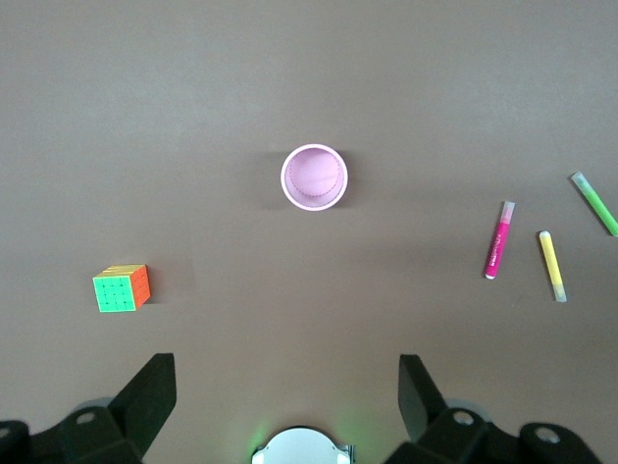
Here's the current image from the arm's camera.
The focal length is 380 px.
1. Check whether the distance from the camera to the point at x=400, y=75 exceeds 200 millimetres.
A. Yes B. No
A
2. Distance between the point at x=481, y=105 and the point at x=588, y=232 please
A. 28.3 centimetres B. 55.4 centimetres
A
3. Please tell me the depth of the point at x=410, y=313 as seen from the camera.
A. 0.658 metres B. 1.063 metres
A
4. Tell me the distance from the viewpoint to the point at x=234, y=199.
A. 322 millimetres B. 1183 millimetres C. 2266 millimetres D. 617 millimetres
D
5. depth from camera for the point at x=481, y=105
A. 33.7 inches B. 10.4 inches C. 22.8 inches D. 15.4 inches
C
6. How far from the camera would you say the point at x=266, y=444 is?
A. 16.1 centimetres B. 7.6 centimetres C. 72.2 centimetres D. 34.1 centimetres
C
